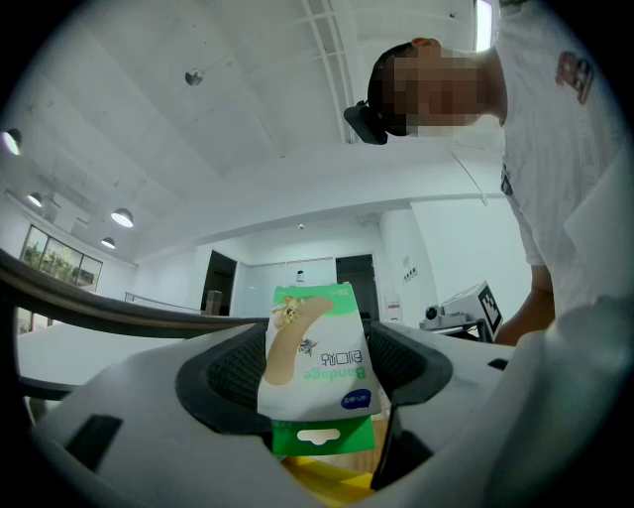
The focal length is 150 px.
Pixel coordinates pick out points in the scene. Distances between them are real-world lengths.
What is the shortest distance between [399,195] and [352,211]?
649 mm

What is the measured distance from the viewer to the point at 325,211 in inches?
77.06

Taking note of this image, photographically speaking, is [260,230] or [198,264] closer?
[260,230]

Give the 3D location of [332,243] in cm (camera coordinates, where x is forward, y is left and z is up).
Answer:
(411.7, -40.7, 25.9)

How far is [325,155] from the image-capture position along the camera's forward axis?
7.663ft

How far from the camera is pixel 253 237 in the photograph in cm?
471.3

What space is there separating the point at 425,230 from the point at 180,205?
18.774 ft

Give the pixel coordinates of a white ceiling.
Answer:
(248, 100)

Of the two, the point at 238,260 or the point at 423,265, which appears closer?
the point at 423,265

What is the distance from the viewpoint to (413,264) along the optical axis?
6.099ft

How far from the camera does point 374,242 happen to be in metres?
3.842

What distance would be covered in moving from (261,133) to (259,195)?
1204 millimetres

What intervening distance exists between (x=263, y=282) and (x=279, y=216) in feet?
8.973

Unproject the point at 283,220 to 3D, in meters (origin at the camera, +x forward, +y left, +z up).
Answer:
(2.122, 0.492, 0.468)

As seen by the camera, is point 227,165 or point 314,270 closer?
point 227,165

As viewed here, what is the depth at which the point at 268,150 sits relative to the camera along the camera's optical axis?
2593 mm

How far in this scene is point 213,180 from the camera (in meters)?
3.106

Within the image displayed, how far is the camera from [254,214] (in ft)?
7.379
